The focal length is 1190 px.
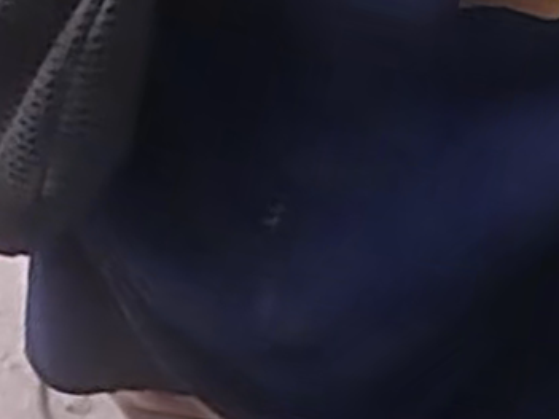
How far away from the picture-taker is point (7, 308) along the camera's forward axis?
4.873ft

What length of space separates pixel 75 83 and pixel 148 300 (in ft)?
0.544

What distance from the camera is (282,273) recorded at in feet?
1.273

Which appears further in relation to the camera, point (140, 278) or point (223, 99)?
point (140, 278)

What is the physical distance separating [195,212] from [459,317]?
90 mm

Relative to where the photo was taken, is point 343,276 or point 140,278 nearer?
point 343,276

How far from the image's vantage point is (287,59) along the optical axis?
31.6 centimetres

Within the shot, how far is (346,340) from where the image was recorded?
410mm

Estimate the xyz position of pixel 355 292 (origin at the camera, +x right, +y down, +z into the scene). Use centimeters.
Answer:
(2.4, 2.6, 37.9)

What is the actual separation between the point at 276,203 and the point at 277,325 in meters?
0.067

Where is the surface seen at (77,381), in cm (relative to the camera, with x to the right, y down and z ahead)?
(-9.3, 8.1, 58.5)

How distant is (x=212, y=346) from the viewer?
1.475 ft

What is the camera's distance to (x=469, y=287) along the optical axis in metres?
0.353

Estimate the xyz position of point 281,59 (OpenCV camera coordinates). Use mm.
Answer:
(1, -39, 317)

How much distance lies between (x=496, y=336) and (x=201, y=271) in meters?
0.100

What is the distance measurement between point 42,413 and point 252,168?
111.8 cm

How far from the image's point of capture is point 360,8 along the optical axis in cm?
28.0

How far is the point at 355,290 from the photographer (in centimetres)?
37.8

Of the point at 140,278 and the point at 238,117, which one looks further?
the point at 140,278

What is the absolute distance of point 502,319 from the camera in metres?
0.372
